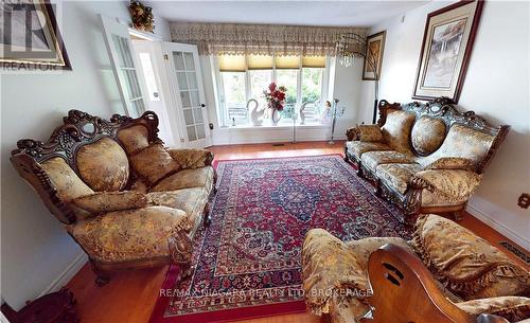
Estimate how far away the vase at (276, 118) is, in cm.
449.2
